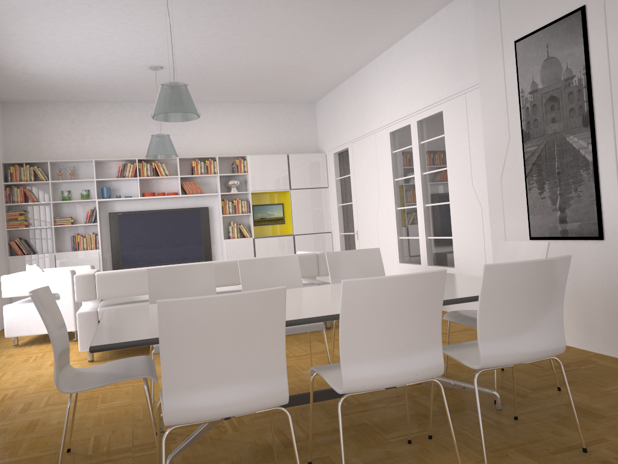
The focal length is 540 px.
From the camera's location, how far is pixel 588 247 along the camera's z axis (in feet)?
13.7

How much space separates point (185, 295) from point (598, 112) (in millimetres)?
3340

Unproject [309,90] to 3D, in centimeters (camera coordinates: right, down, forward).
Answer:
(1, -227, 932)

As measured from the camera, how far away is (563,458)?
2.45m

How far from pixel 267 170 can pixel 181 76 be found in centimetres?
235

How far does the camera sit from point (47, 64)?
22.9 feet

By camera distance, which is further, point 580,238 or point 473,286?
point 580,238

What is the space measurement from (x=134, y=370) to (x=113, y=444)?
2.00 feet

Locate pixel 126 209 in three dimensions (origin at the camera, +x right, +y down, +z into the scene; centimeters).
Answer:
(-310, -19, 909)

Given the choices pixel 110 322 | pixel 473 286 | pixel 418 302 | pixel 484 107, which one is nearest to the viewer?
pixel 418 302

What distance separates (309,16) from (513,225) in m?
3.20

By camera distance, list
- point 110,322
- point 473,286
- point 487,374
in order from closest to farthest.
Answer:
1. point 110,322
2. point 473,286
3. point 487,374

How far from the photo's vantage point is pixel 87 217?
28.5 ft

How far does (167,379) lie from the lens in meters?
1.95

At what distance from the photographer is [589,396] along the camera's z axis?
323 cm

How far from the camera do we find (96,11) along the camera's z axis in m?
5.48

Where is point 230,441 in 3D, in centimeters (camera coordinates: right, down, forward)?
(-43, 121, 293)

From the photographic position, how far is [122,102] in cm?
920

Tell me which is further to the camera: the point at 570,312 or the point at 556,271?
the point at 570,312

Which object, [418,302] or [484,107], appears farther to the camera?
[484,107]

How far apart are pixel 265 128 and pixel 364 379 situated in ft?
27.0

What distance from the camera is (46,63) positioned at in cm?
694

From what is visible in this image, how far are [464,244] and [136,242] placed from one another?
5.57 m
